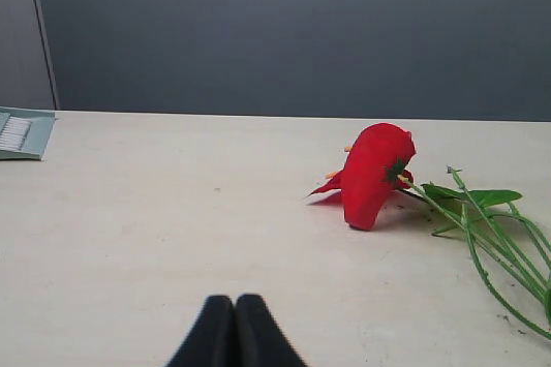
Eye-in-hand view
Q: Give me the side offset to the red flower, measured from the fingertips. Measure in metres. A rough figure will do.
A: right: 0.12 meters
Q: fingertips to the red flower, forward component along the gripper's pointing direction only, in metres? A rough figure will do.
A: 0.30 meters
